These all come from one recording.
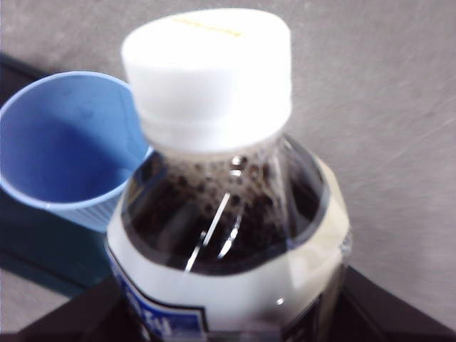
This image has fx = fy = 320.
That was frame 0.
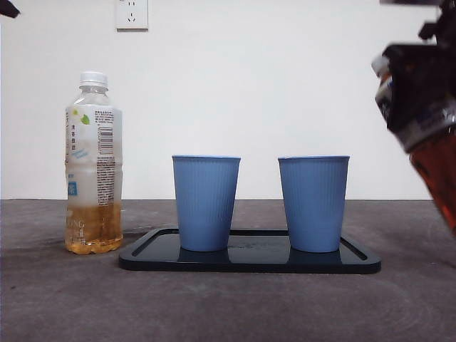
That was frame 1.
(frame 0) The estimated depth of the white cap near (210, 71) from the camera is 6.6 centimeters.
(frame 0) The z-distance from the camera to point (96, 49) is 32.6 centimeters.
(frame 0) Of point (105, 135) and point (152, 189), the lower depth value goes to point (152, 189).
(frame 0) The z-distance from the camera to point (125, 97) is 18.5 centimeters.
